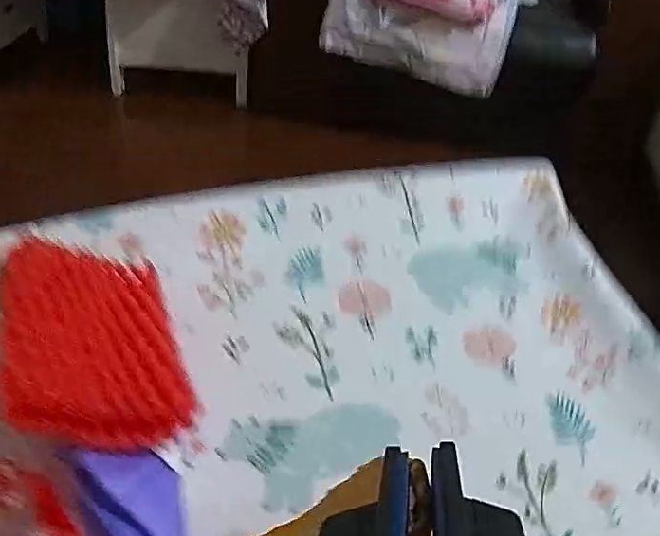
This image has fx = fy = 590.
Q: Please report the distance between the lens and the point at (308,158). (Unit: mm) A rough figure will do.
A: 1267
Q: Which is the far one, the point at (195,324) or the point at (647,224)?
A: point at (647,224)
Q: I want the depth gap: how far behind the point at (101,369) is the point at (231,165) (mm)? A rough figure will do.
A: 1075
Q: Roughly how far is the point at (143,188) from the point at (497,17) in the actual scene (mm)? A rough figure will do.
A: 801
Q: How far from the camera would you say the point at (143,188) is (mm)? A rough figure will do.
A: 1169
